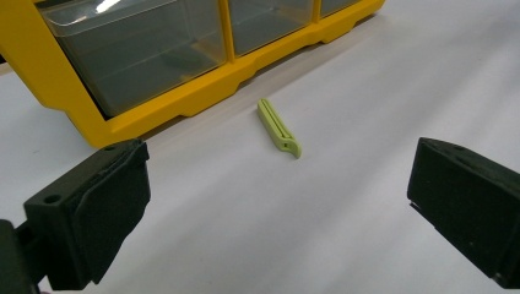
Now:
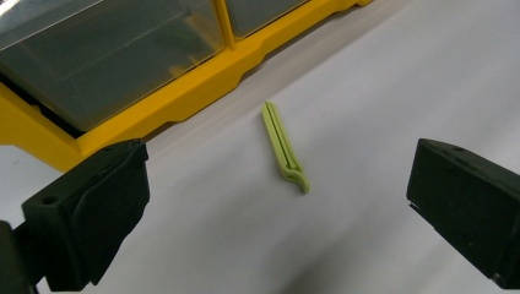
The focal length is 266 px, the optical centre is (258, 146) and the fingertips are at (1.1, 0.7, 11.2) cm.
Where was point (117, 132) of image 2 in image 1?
[138, 118]
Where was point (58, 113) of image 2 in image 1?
[97, 99]
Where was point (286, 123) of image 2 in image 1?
[279, 112]
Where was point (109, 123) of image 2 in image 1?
[132, 111]
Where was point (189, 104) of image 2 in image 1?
[196, 102]
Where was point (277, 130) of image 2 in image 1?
[272, 116]
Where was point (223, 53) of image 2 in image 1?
[225, 65]
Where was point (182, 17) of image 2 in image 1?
[189, 44]
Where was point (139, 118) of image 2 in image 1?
[157, 108]
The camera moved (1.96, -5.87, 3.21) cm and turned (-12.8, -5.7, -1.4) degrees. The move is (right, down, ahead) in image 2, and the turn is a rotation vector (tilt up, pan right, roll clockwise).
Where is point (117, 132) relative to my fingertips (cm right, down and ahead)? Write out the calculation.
Same point in image 1: (138, 118)
Lens distortion: small
Corrected for the turn = (138, 118) rotated by (12.8, 5.7, 1.4) degrees = (165, 55)
Parallax in y = 55 - 132 = -77 px
Pixels from centre = 55 - 146 = -91 px
Depth = (focal length × move down - pixels from centre × move ahead) / parallax = (266 × (-5.87) - (-91) × 3.21) / (-77) = (-1561.42 - (-292.11)) / (-77) = -1269.31 / (-77) = 16.5 cm
Right of the camera = (x - centre x) × depth / focal length = (117 - 258) × 16.5 / 266 = -8.7 cm
Down from the camera = (y - centre y) × depth / focal length = (132 - 146) × 16.5 / 266 = -0.9 cm
Offset = (right, down, depth) - fingertips = (-8.7, -0.9, 16.5) - (1.1, 0.7, 11.2) = (-9.8, -1.6, 5.3) cm
Is that point where the fingertips would close? no
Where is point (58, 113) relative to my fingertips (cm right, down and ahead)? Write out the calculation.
Same point in image 1: (97, 99)
Lens distortion: small
Corrected for the turn = (97, 99) rotated by (12.8, 5.7, 1.4) degrees = (124, 35)
Parallax in y = 35 - 113 = -78 px
Pixels from centre = 35 - 146 = -111 px
Depth = (focal length × move down - pixels from centre × move ahead) / parallax = (266 × (-5.87) - (-111) × 3.21) / (-78) = (-1561.42 - (-356.31)) / (-78) = -1205.11 / (-78) = 15.5 cm
Right of the camera = (x - centre x) × depth / focal length = (58 - 258) × 15.5 / 266 = -11.7 cm
Down from the camera = (y - centre y) × depth / focal length = (113 - 146) × 15.5 / 266 = -1.9 cm
Offset = (right, down, depth) - fingertips = (-11.7, -1.9, 15.5) - (1.1, 0.7, 11.2) = (-12.8, -2.6, 4.3) cm
Is that point where the fingertips would close? no
